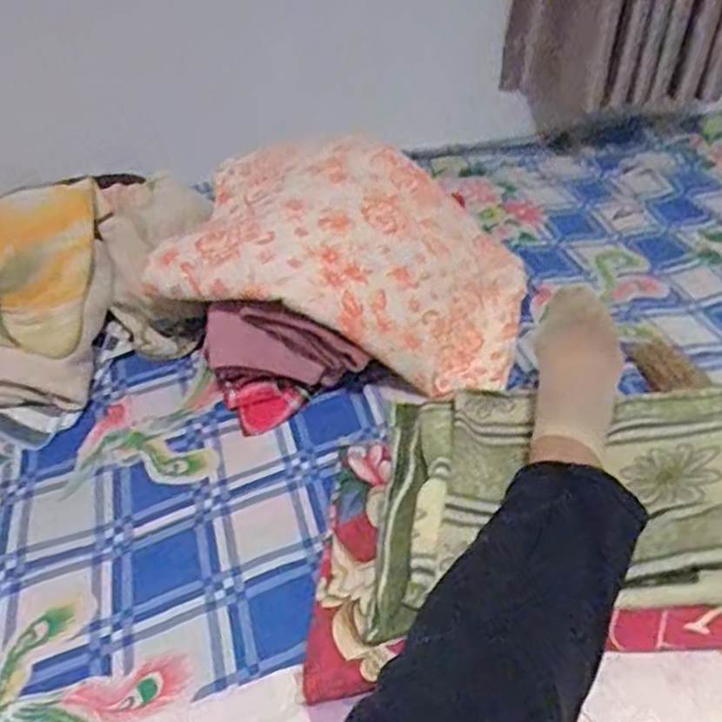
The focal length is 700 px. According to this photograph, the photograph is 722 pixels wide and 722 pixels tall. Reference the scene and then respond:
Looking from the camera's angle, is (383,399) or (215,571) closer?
(215,571)

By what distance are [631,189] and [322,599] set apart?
108.2 cm

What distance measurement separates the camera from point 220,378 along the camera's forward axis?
83.9cm

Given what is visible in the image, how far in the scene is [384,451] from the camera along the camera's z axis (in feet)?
2.457

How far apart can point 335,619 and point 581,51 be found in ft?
4.210

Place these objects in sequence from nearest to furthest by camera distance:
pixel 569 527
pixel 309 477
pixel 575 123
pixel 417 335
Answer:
pixel 569 527
pixel 309 477
pixel 417 335
pixel 575 123

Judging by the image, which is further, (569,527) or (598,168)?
(598,168)

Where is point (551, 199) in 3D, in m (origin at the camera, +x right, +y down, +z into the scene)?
(0.364, -0.308, 1.330)

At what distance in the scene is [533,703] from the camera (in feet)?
1.461

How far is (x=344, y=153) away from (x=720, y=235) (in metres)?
0.697

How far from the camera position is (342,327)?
794mm

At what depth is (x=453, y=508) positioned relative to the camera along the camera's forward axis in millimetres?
667

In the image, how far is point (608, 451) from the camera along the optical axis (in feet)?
2.414

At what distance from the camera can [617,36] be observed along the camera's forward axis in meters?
1.382

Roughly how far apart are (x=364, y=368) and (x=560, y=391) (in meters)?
0.235

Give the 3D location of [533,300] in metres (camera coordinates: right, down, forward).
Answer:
(0.259, -0.091, 1.047)

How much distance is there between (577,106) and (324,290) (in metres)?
0.986

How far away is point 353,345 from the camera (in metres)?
0.810

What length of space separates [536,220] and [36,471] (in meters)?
0.914

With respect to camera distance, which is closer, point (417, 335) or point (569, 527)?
point (569, 527)

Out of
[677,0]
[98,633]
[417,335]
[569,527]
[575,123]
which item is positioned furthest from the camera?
[575,123]

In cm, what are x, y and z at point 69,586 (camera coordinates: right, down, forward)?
(-27.0, 20.9, 64.6)

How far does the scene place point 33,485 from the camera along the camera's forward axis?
736 mm
